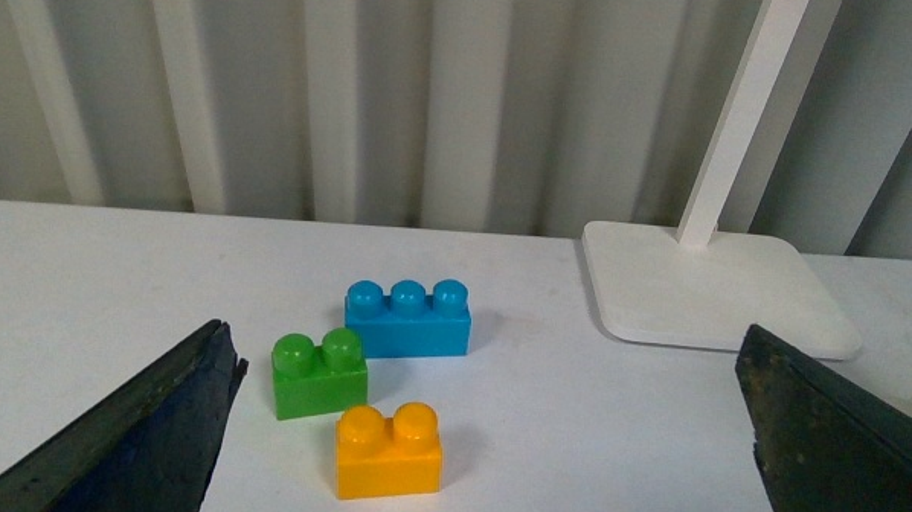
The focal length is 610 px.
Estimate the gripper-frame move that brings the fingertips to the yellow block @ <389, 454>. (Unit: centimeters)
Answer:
left: 3.0 cm, down: 23.4 cm and forward: 17.1 cm
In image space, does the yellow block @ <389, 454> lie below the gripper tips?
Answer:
yes
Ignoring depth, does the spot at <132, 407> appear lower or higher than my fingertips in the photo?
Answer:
lower
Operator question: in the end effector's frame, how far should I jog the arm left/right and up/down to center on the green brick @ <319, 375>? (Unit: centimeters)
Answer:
left: 8.0 cm and down: 22.7 cm
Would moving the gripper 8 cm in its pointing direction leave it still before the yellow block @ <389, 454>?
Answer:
yes
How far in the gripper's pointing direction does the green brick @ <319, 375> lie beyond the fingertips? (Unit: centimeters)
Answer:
~23.1 cm
